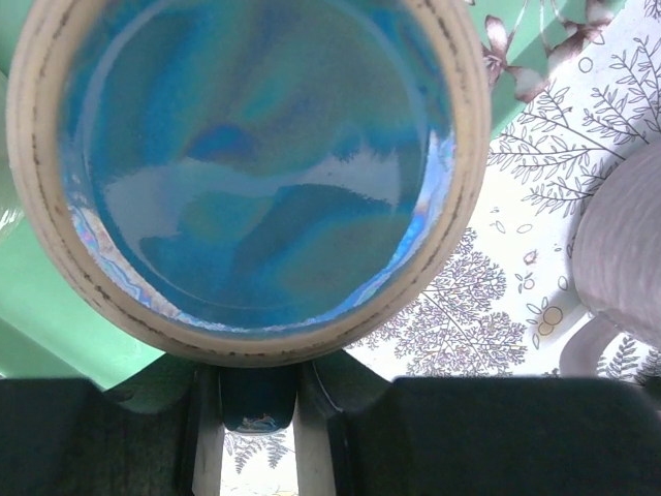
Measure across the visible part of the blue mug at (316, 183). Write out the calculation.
True span ≈ 8.0 cm
Edge pixels: (17, 183), (480, 183)
Span in the image = 480 − 17 = 463 px
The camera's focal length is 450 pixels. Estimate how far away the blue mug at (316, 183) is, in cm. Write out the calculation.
Depth = focal length × true span ÷ span in the image = 450 × 8.0 ÷ 463 = 7.8 cm
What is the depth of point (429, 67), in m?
0.07
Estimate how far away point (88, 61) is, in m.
0.07
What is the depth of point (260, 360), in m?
0.09
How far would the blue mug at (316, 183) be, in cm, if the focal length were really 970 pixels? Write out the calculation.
Depth = focal length × true span ÷ span in the image = 970 × 8.0 ÷ 463 = 16.8 cm
